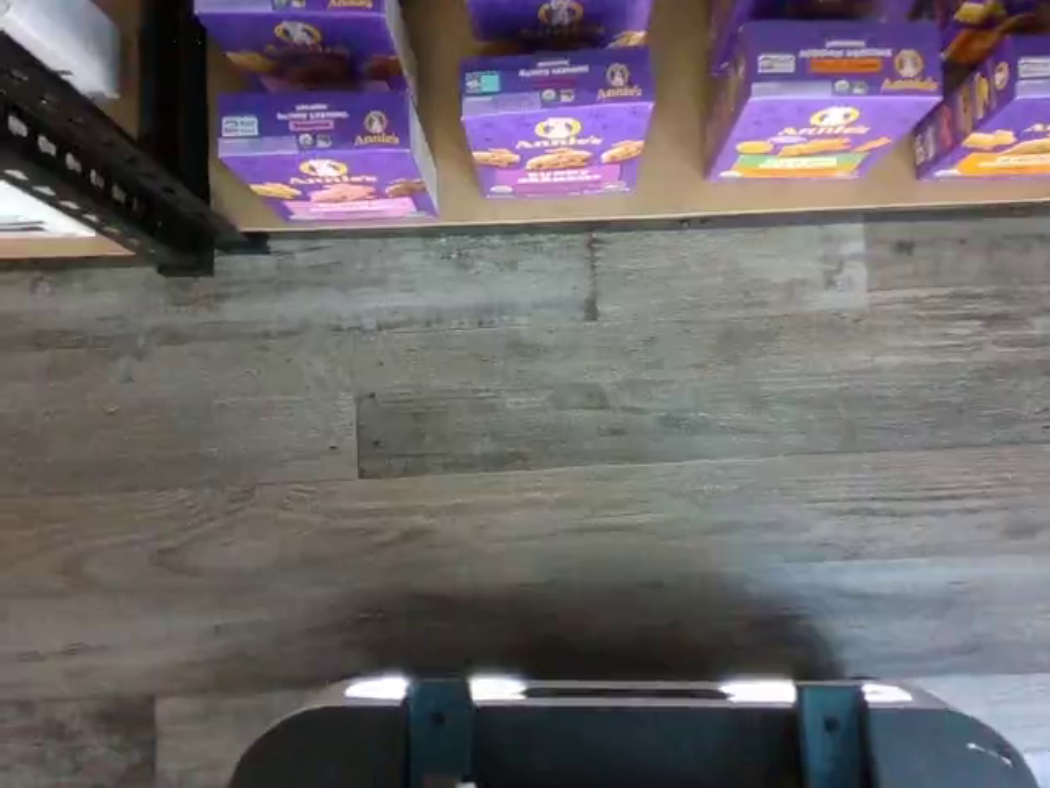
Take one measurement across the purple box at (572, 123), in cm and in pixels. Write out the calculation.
Real size ≈ 13.6 cm
Opposite edges: (467, 131), (650, 118)
Size in pixels = √((650 − 467)² + (131 − 118)²) = 183 px
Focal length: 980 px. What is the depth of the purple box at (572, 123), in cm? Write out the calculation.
Depth = focal length × real size ÷ size in pixels = 980 × 13.6 ÷ 183 = 72.8 cm
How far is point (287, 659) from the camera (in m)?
0.94
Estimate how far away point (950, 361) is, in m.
0.95
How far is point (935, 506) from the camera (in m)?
0.94
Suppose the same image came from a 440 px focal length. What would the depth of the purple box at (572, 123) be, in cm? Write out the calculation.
Depth = focal length × real size ÷ size in pixels = 440 × 13.6 ÷ 183 = 32.7 cm
